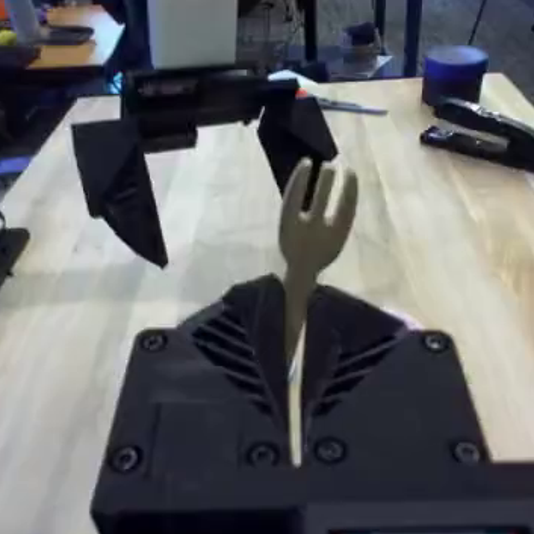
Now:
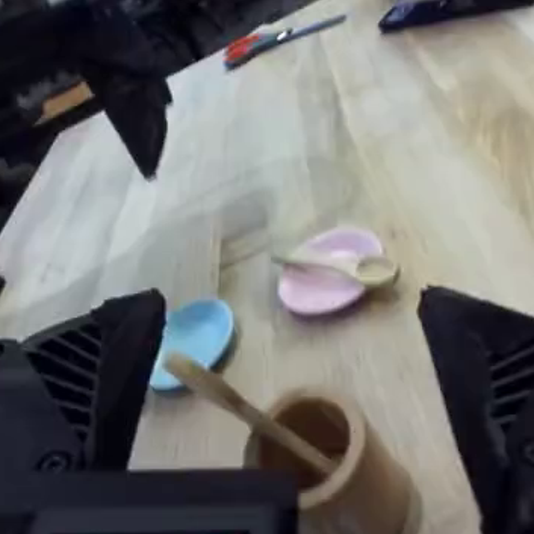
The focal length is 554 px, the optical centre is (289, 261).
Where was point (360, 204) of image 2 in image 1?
[404, 292]
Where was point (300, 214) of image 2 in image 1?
[349, 281]
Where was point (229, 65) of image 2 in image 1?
hidden
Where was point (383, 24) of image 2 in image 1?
[423, 137]
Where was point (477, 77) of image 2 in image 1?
[502, 220]
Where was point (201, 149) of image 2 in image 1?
[246, 181]
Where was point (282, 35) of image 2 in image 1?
[326, 102]
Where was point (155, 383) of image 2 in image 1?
hidden
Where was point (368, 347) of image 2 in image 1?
hidden
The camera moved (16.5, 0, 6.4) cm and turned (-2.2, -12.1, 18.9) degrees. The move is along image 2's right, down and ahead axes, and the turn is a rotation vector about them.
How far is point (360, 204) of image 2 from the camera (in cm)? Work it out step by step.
Same point in image 1: (404, 292)
Lens distortion: small
Without the rotation = (404, 292) rotated by (2.2, 12.1, -18.9) degrees = (532, 211)
Shift in x = 532 - 360 = 172 px
Pixels from centre = 532 - 289 = 243 px
Depth = (focal length * move right - pixels from centre * move ahead) / shift = (554 * 16.5 - 243 * 6.4) / 172 = (9141 - 1555.2) / 172 = 7585.8 / 172 = 44.1 cm
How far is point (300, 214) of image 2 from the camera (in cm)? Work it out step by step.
Same point in image 1: (349, 281)
Lens distortion: small
Without the rotation = (349, 281) rotated by (2.2, 12.1, -18.9) degrees = (470, 219)
Shift in x = 470 - 300 = 170 px
Pixels from centre = 470 - 289 = 181 px
Depth = (focal length * move right - pixels from centre * move ahead) / shift = (554 * 16.5 - 181 * 6.4) / 170 = (9141 - 1158.4) / 170 = 7982.6 / 170 = 47.0 cm
